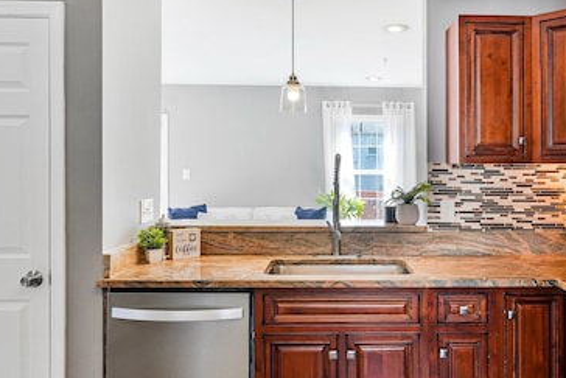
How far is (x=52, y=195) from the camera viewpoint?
2.31 metres

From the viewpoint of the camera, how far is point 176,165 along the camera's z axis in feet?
23.2

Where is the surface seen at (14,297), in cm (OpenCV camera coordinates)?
(-110, 45, 234)

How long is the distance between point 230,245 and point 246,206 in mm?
4149

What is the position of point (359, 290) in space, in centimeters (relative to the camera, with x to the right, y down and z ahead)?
(34, 44, 222)

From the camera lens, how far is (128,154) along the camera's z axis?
8.51ft

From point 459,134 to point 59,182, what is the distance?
1853mm

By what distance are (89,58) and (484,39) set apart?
1.84 meters

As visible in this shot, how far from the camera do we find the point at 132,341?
7.60 ft

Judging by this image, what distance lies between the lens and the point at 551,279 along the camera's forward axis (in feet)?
6.89

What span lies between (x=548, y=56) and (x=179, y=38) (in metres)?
2.87

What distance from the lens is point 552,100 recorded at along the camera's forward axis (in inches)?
91.0

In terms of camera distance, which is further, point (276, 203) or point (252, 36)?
point (276, 203)

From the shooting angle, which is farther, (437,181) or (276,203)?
(276,203)

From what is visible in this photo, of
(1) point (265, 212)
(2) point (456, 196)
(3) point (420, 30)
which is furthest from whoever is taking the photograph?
(1) point (265, 212)

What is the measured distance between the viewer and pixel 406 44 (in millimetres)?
4107

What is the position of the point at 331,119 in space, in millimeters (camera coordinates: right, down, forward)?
(675, -951, 6832)

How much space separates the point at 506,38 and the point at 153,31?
1901mm

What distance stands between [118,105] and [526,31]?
2.00 meters

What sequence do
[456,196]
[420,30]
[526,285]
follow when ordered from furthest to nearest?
[420,30] > [456,196] > [526,285]

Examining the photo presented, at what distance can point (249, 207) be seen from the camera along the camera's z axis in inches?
276

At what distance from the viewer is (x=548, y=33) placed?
7.58 feet
